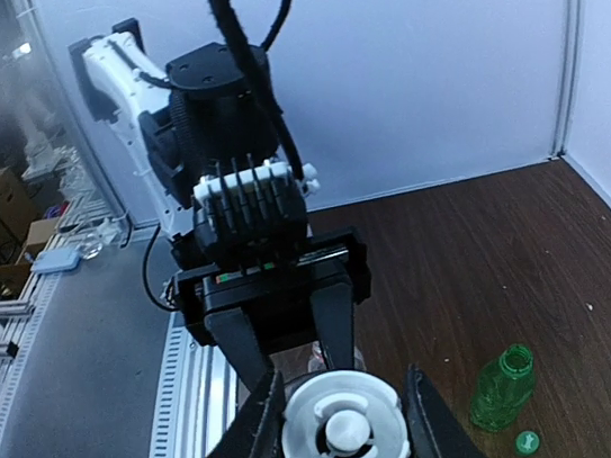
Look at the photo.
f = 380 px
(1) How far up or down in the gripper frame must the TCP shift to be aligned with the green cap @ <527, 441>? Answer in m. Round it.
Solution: 0.32 m down
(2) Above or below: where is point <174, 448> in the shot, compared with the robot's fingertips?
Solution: Below
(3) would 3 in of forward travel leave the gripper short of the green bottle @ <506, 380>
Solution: Yes
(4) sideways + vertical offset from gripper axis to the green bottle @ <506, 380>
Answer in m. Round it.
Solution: 0.16 m right; 0.20 m down
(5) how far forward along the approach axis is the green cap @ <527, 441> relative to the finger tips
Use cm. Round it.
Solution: 13 cm
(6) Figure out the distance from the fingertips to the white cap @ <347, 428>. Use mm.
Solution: 21 mm
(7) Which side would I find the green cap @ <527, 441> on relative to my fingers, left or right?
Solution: Right
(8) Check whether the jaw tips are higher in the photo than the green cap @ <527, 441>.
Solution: Yes
